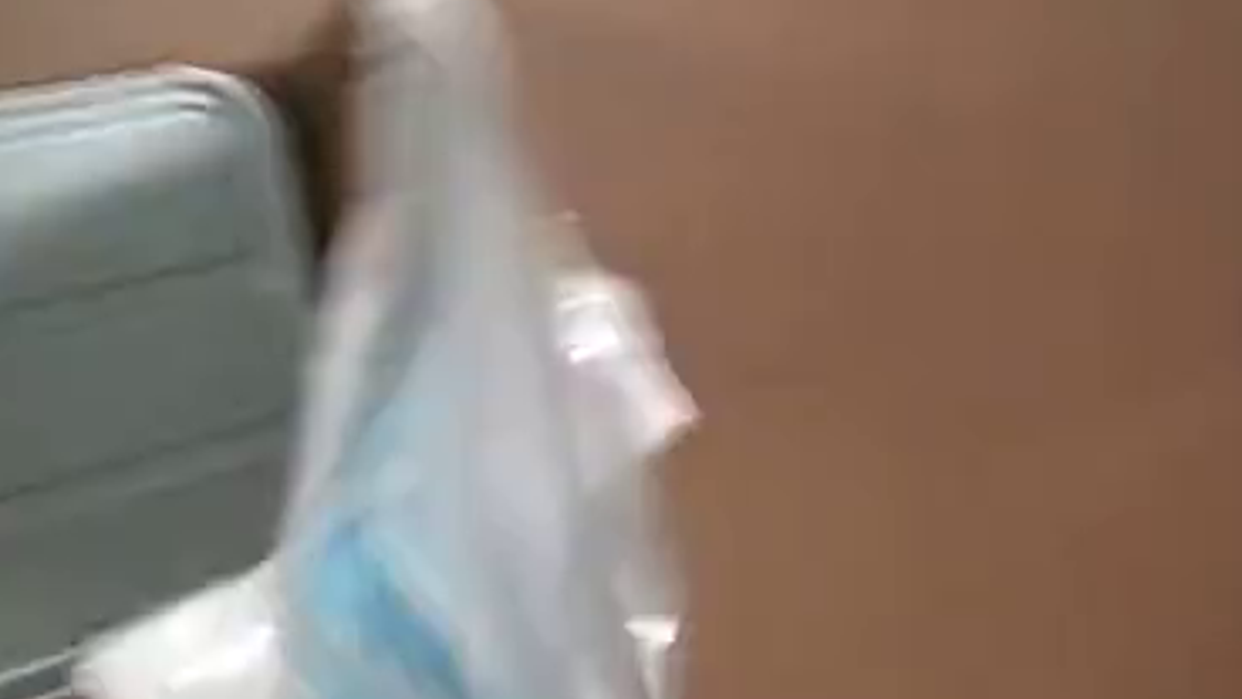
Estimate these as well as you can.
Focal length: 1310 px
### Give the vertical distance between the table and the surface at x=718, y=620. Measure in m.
0.000 meters.

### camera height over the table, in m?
0.296 meters.

